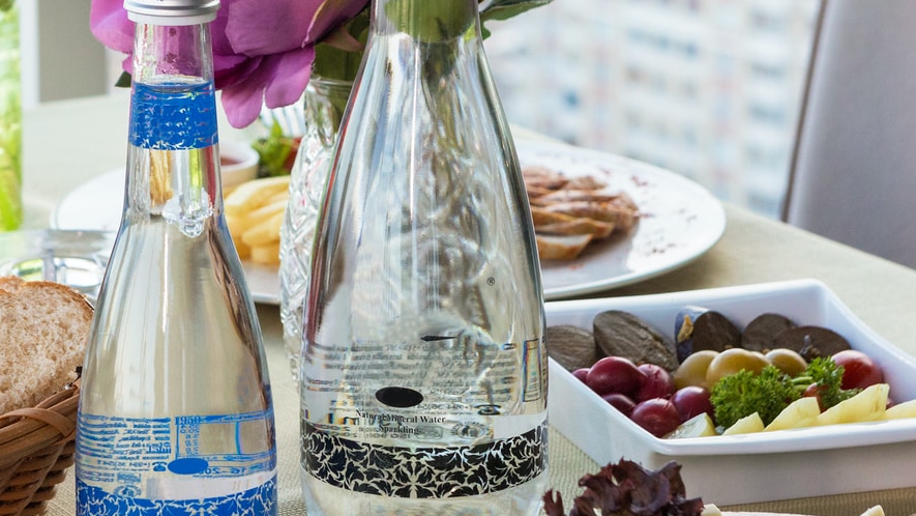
Is the gap between the camera and the tall glass water bottle at (422, 232) smaller than 10 in? (yes/no)
no
Please report the distance between the lens and the white rectangular dish. Use inches.
34.0
what is distance of the white plate at (594, 273) to the camera
Use inches.
44.0
